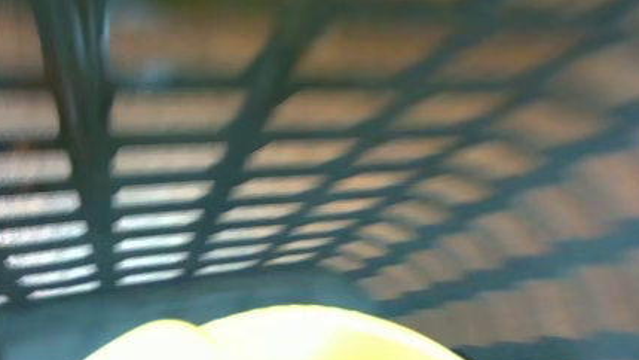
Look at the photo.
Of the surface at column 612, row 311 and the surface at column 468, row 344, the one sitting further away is the surface at column 468, row 344.
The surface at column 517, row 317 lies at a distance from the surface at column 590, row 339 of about 2.9cm.
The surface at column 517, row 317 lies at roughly 19.7cm from the camera.
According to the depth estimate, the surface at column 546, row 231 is 17.0cm from the camera.
